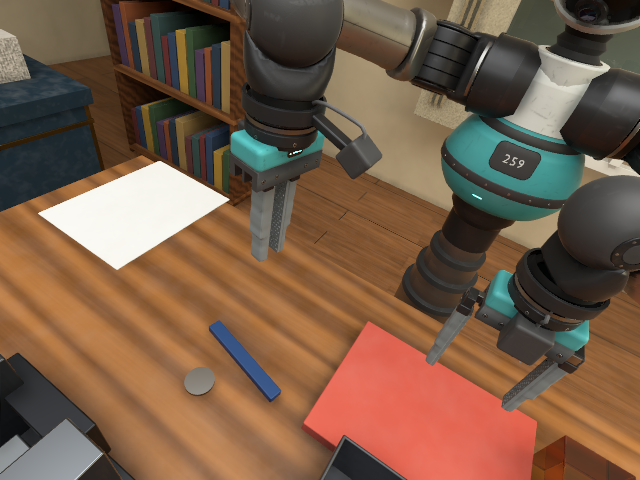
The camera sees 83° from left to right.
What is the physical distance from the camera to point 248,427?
469 millimetres

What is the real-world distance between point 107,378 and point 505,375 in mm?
604

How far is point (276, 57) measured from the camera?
255mm

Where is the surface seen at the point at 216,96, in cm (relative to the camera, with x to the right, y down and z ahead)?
(-47.8, -66.3, 166.2)

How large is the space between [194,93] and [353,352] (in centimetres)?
160.2

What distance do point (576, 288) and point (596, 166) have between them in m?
1.694

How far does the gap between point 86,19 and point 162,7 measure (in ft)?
5.660

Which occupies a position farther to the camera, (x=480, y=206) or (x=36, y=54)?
(x=36, y=54)

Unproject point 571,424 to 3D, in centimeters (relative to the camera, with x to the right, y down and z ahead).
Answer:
(38.5, 28.3, 55.2)

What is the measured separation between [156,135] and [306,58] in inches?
81.49

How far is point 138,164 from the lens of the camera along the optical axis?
0.848 metres

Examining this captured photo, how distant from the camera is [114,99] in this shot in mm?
2662

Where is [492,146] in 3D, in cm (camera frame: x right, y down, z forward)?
(27.5, -14.9, 57.4)

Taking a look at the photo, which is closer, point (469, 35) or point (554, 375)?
point (554, 375)

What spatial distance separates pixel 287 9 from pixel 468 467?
1.759 ft

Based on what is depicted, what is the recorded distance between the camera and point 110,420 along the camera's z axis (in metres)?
0.447

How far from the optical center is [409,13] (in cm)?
53.0

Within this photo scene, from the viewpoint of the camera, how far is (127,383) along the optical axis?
0.483m

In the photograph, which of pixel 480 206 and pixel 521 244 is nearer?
pixel 480 206

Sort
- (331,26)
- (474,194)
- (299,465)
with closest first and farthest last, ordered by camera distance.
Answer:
(331,26), (299,465), (474,194)

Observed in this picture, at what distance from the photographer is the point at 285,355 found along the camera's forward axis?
55.3 centimetres

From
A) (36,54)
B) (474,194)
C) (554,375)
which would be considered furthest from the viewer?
(36,54)

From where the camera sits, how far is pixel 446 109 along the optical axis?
169.5 centimetres
